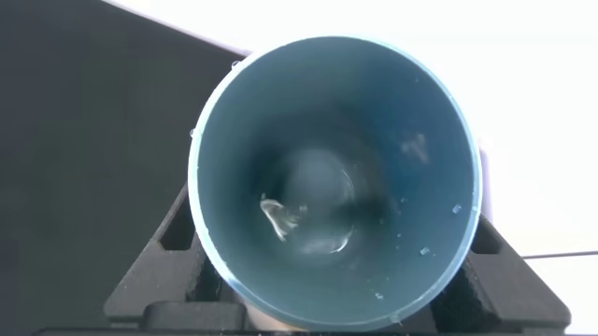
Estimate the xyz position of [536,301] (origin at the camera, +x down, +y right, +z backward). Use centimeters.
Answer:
(3.2, 6.0, -7.5)

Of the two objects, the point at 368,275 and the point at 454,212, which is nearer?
the point at 454,212

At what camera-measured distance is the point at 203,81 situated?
361 millimetres

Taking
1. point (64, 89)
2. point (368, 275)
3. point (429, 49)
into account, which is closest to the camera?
point (368, 275)

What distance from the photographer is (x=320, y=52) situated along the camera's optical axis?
88mm

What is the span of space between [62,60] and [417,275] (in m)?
0.386

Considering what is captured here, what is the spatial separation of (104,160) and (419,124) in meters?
0.302

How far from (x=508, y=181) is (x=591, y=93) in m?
0.215

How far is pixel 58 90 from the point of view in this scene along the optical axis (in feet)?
0.984

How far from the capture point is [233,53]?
38.9 centimetres

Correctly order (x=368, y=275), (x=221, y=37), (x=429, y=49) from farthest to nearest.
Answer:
(x=429, y=49)
(x=221, y=37)
(x=368, y=275)

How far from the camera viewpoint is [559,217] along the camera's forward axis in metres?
0.478

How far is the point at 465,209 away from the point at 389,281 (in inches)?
1.22

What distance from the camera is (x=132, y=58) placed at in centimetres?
33.9

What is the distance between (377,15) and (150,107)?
369 mm

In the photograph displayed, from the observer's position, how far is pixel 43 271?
0.822ft

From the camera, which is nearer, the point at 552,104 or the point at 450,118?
the point at 450,118

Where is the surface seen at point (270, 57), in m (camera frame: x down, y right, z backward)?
(-0.031, -0.007, -0.083)

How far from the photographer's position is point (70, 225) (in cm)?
26.8

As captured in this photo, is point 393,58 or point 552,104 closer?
point 393,58

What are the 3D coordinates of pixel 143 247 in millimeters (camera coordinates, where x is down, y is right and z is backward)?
(72, -144, -284)

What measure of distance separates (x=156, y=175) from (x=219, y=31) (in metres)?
0.206

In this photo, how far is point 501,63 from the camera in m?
0.488
